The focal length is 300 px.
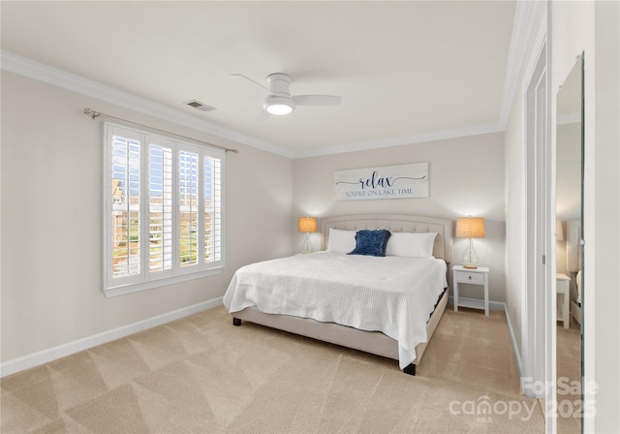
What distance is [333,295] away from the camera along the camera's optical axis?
9.14 ft

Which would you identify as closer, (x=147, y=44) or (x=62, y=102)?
(x=147, y=44)

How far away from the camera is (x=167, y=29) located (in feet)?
6.96

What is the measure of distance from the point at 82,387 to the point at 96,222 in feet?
4.91

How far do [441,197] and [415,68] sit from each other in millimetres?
2436

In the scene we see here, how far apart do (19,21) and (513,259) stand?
4.37 m

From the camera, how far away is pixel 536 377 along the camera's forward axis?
6.76ft

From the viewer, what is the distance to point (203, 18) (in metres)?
2.01

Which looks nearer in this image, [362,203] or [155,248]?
[155,248]

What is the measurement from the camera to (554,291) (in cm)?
138

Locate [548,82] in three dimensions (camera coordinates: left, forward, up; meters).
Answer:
(-1.18, 1.49, 0.66)

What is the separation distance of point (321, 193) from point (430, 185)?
1919 mm

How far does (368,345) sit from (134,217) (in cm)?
274

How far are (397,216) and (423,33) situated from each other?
302 centimetres

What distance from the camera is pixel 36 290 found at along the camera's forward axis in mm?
2619

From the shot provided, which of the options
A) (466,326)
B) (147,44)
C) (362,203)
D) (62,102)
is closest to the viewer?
(147,44)

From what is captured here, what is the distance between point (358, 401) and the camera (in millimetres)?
2080

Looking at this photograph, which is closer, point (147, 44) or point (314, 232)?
point (147, 44)

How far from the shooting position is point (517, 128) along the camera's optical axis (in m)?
2.59

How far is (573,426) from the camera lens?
3.45 ft

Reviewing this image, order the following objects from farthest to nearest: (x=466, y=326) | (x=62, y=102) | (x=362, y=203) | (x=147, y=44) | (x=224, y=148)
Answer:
(x=362, y=203) → (x=224, y=148) → (x=466, y=326) → (x=62, y=102) → (x=147, y=44)

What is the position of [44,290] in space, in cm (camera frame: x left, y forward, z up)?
(235, 266, -65)

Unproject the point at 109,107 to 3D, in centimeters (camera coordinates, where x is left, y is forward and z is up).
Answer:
(207, 312, 114)
